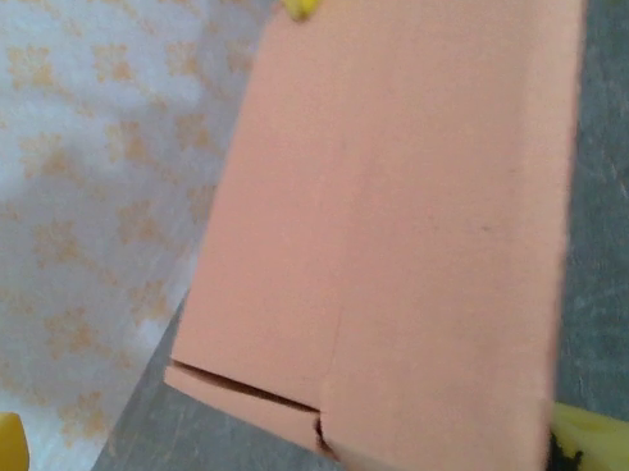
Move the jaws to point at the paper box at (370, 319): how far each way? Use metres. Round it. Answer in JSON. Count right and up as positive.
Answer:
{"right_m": 0.02, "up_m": 0.03}
